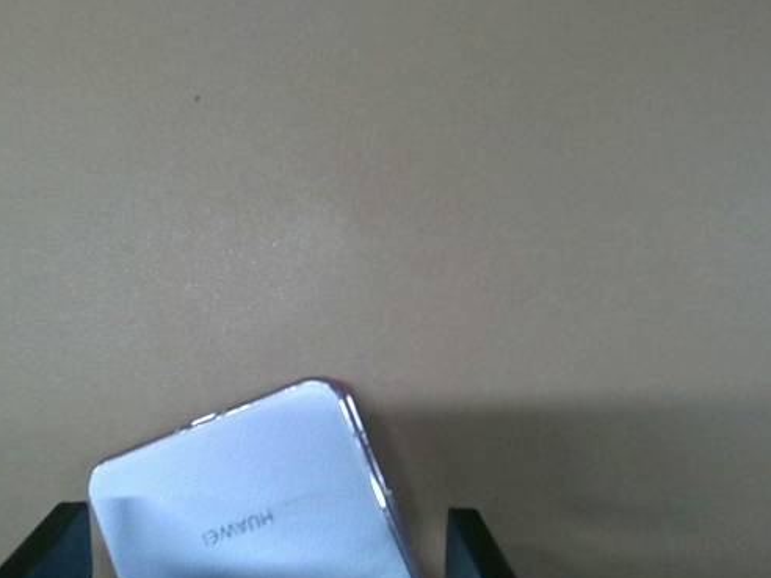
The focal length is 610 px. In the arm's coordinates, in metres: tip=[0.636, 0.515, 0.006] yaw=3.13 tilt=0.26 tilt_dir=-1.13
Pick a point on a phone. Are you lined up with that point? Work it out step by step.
Phone: at (265, 525)
Spot straight below the gripper: (274, 522)
Gap right in the image ≈ 0.000 m
Gap up in the image ≈ 0.002 m
Image right, in the arm's axes = (cos(yaw), sin(yaw)) = (cos(3.13), sin(3.13)) = (-1.000, 0.012)
Image up, in the arm's axes = (-sin(yaw), cos(yaw)) = (-0.012, -1.000)
Move = gap right × image right + gap up × image up = 0.000 × (-1.000, 0.012) + 0.002 × (-0.012, -1.000) = (0.000, -0.002) m
Goal = tip + move = (0.636, 0.515) + (0.000, -0.002) = (0.636, 0.513) m
Length of the move = √(0.000² + (-0.002)²) = 0.002 m
Lined up (within 0.02 m)? 0.002 < 0.02, so yes
